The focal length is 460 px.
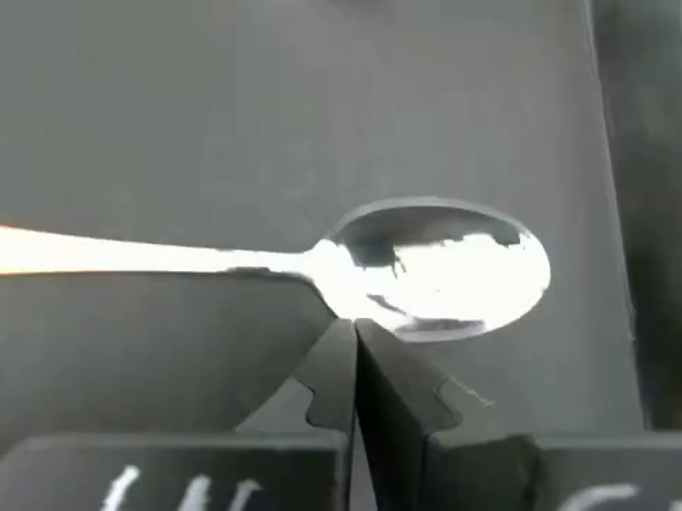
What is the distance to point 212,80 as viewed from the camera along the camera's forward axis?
0.127m

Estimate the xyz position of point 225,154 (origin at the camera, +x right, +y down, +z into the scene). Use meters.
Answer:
(-0.032, -0.028, 0.124)

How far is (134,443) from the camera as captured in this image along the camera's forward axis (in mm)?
33

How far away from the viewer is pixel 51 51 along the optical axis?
0.390ft

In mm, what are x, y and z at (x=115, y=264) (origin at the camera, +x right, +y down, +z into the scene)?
(-58, 2, 112)

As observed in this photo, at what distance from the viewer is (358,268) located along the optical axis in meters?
0.124

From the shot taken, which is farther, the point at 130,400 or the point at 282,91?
the point at 282,91

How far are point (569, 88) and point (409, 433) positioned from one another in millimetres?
134

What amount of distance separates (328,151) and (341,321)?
0.174ft

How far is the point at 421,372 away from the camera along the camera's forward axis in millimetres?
76

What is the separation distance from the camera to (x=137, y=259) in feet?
0.371

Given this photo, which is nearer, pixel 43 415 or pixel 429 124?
pixel 43 415

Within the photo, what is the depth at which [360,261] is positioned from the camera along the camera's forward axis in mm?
124

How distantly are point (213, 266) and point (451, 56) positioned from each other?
0.098 m

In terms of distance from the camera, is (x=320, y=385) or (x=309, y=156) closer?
(x=320, y=385)

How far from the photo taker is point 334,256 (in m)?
0.123

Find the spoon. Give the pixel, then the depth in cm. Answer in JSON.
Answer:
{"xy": [432, 270], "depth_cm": 12.8}
